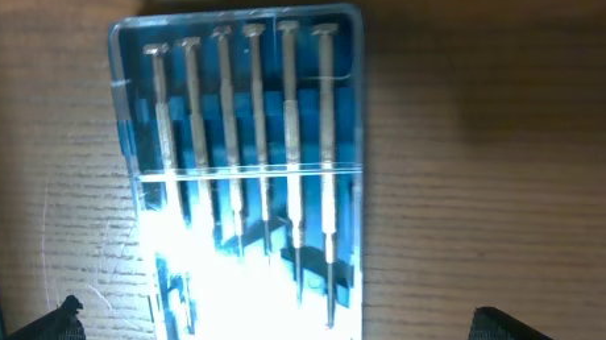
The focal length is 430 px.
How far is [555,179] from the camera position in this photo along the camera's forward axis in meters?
0.143

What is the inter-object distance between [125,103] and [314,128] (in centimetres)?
5.6

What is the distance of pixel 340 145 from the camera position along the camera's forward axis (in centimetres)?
13.0

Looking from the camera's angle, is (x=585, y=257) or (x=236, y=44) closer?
(x=236, y=44)

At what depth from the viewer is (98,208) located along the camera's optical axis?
145mm

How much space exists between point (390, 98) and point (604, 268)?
0.097m

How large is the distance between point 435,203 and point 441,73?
0.042m

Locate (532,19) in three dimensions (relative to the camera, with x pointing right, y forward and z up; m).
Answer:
(0.066, 0.129, 0.043)

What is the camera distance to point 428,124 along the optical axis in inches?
5.41

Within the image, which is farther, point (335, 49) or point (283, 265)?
point (283, 265)

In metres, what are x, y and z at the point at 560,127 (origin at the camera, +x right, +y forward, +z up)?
(0.080, 0.138, 0.013)

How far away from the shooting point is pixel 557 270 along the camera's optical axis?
0.153 meters

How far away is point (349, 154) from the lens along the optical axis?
13.1 centimetres

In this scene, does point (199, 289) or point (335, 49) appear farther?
point (199, 289)

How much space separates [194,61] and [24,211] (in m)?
0.085

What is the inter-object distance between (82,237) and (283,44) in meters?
0.099

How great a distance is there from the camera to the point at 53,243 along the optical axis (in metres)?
0.149

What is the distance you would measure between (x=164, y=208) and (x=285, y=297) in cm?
5.2

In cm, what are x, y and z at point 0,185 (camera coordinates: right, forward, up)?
(-10.6, 14.2, -0.5)

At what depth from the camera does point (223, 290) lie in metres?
0.147

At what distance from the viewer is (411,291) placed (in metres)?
0.155
